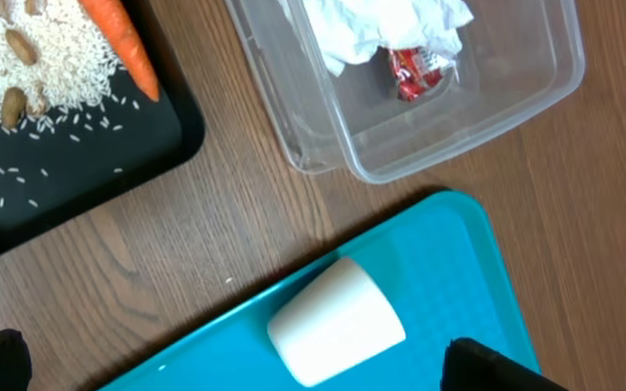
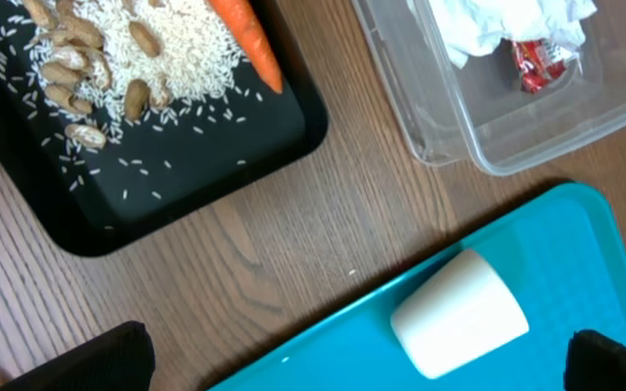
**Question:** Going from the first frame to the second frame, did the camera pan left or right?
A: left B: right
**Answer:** A

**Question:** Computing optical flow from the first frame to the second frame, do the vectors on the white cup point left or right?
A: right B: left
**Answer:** A

